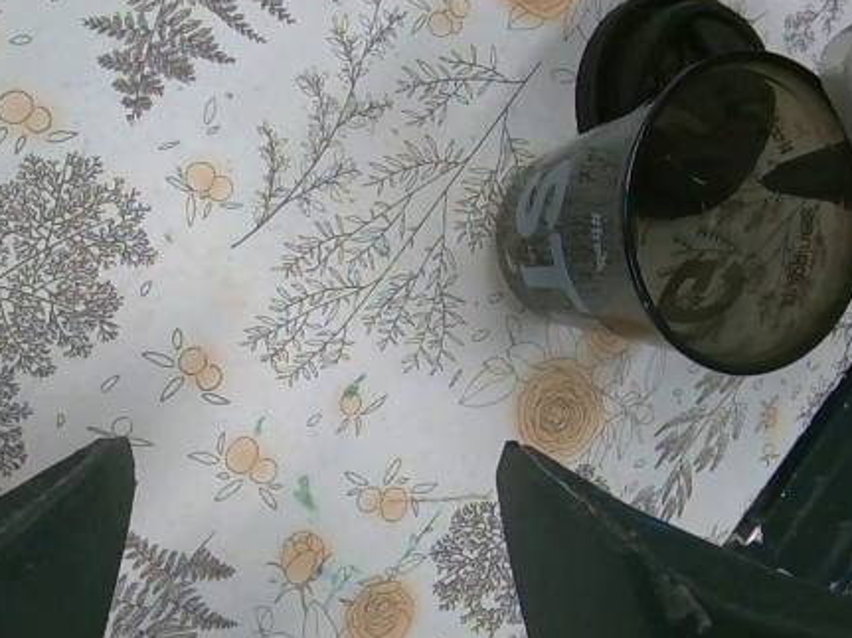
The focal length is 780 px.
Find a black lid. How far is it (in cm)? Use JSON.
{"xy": [669, 28], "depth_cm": 28.5}
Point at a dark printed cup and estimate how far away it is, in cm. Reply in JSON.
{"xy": [714, 289], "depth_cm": 22.6}
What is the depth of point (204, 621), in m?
0.269
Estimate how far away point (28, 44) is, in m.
0.237
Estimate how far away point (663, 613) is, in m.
0.080
